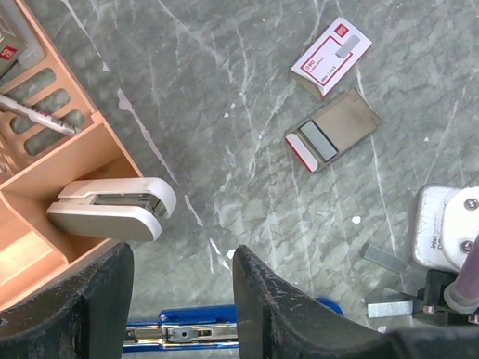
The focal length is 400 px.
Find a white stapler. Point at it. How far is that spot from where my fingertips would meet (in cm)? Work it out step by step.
Where the fingertips would meet: pixel (182, 250), depth ≈ 14.9 cm
White stapler: pixel (113, 208), depth ≈ 27.2 cm
Ahead = object depth - fingertip depth = 27.2 - 14.9 = 12.3 cm
Right of the fingertips ≈ -5.1 cm
Down from the fingertips ≈ -1.4 cm
Total distance = √(ahead² + right² + down²) = √(12.3² + (-5.1)² + (-1.4)²) = 13.4 cm
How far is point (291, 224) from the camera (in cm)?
34.5
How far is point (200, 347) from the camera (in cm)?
32.6
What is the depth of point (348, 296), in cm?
33.8
